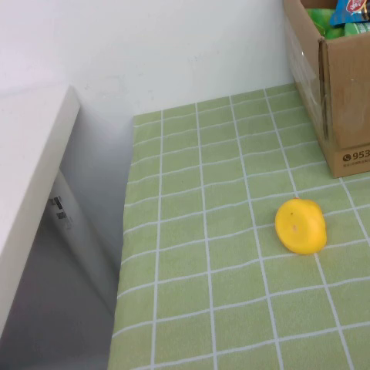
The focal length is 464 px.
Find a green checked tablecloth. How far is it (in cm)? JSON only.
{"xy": [216, 255], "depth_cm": 44.7}
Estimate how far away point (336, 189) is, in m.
0.483
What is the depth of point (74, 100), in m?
0.663
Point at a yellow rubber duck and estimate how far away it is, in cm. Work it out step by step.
Location: (301, 225)
Edges: (300, 199), (300, 253)
Size in the image = 253 − 199 = 54 px
Real size ≈ 5.1 cm
Distance from the camera = focal length × real size / size in the image = 464 × 5.1 / 54 = 43.8 cm
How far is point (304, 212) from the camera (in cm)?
42.1
